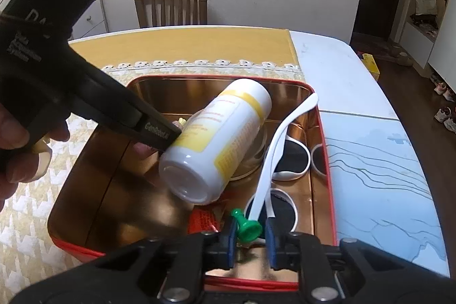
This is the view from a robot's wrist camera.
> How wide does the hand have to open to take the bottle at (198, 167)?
4.6 centimetres.
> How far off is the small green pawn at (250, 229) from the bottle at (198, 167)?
4.6 centimetres.
